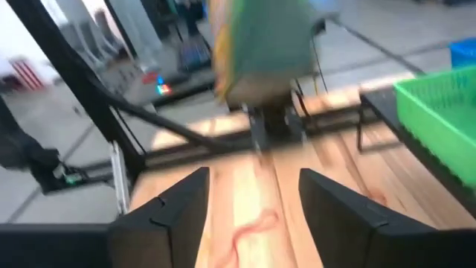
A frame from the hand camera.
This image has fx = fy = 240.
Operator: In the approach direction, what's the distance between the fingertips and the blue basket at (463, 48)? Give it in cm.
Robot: Something like 27.1 cm.
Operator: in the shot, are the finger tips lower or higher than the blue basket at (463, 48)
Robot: The finger tips are lower in the shot.
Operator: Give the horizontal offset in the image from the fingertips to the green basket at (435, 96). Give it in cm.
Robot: Roughly 25.7 cm to the right.
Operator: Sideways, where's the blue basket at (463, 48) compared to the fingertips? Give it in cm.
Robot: Around 31.7 cm to the right.
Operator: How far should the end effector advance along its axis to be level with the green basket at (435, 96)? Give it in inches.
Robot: Around 8.8 in forward.
